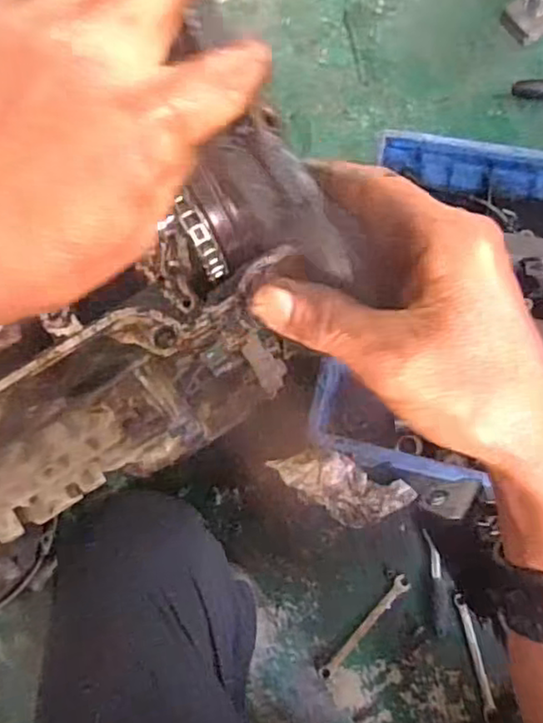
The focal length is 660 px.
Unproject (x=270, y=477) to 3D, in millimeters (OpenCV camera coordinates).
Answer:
(0, 149, 833)

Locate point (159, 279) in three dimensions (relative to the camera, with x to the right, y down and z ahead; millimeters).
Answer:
(-62, -46, 386)

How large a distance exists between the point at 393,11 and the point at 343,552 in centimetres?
80.7

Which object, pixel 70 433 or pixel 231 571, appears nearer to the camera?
pixel 70 433

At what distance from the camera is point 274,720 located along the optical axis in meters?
0.765

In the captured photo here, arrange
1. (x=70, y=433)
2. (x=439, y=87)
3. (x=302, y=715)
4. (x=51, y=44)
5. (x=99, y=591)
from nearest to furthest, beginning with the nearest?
(x=51, y=44)
(x=70, y=433)
(x=302, y=715)
(x=99, y=591)
(x=439, y=87)

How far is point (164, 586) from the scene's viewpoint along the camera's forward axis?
83.7 centimetres

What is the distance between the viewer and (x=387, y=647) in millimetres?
778

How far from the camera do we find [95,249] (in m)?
0.217

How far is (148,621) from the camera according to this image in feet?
2.726

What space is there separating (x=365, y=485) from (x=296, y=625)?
19.2 cm

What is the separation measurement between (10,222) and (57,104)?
37 mm

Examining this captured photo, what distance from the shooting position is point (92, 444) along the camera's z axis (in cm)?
65.2

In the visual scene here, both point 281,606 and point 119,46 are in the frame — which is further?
point 281,606

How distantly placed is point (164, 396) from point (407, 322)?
360 millimetres

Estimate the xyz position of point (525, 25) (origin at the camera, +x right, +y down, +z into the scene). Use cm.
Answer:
(36.6, -48.1, 95.5)

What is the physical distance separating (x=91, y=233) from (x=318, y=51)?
990mm

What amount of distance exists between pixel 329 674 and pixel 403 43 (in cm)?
91.7

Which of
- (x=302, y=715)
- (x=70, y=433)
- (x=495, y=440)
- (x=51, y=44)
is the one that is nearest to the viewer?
(x=51, y=44)

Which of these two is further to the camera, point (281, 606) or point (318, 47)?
point (318, 47)

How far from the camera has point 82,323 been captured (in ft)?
1.259

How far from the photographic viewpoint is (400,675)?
76.5 centimetres

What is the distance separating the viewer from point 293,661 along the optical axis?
2.566 feet
